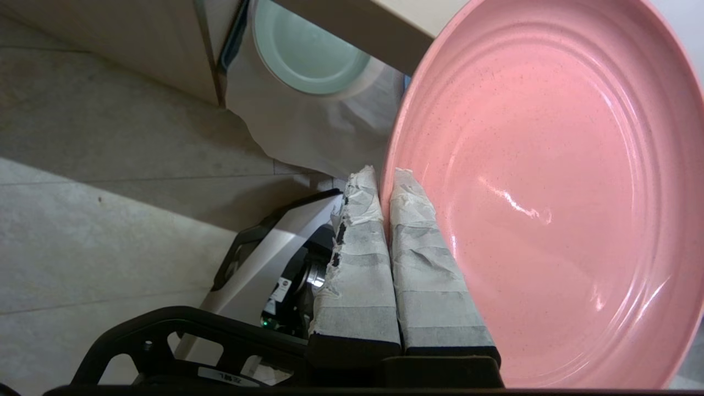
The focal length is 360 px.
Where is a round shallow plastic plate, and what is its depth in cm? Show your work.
Location: (314, 61)
Endpoints: (253, 28), (352, 83)
Size in pixels = √((352 - 253)² + (83 - 28)²) = 113 px
True size ≈ 17.5 cm
Distance = focal length × true size / size in pixels = 360 × 17.5 / 113 = 55.8 cm
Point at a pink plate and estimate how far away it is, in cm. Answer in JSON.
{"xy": [548, 138], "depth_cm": 17.2}
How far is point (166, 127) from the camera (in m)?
0.945
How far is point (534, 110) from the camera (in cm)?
16.8
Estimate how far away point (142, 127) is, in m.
0.925
